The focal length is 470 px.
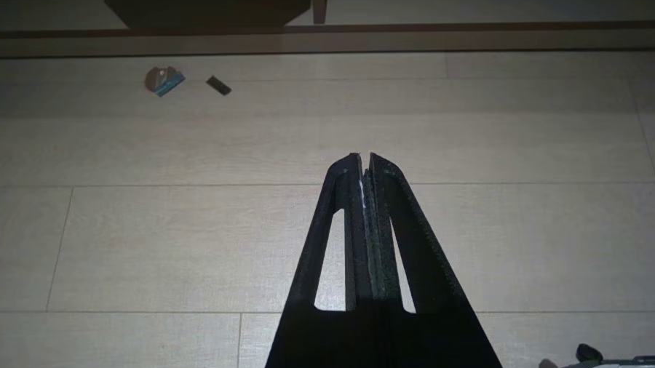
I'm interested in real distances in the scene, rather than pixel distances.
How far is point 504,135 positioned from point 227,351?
54.4 cm

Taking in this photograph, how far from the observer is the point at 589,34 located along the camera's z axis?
792mm

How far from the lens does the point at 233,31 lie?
2.573ft

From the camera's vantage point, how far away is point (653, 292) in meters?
0.675

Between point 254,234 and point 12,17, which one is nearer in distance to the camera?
point 254,234

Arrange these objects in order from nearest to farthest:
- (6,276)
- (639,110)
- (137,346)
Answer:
(137,346)
(6,276)
(639,110)

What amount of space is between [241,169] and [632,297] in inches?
23.99

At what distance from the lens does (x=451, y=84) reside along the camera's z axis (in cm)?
81.3

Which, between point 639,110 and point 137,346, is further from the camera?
point 639,110

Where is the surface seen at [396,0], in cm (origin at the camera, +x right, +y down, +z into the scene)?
(11.4, -30.6, 78.9)

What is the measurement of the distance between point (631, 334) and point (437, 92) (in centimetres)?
46.1

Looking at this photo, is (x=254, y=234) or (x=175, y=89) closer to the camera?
(x=254, y=234)

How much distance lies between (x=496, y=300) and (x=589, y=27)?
475mm

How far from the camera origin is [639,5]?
2.548 ft

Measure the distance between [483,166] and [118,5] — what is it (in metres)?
0.665

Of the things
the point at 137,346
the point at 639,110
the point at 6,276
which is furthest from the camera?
the point at 639,110

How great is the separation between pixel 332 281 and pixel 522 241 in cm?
29.1

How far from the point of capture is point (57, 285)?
0.689 metres

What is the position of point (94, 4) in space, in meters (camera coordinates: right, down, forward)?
(-0.398, -0.306, 0.798)

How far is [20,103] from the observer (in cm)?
80.9

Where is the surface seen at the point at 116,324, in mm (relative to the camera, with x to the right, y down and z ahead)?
(-301, 201, 664)

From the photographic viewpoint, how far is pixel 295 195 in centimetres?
73.9

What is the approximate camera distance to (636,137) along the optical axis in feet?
2.525
